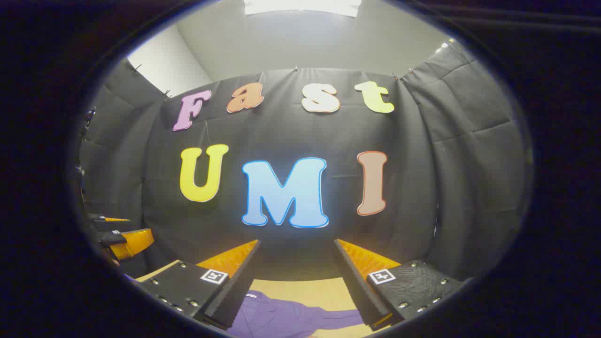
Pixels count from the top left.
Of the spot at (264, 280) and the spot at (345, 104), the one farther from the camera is the spot at (345, 104).
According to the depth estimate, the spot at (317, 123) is 65.6 cm from the camera.
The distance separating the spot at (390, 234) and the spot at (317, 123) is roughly 70.5 cm.
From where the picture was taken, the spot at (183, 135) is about 63.9 cm away.
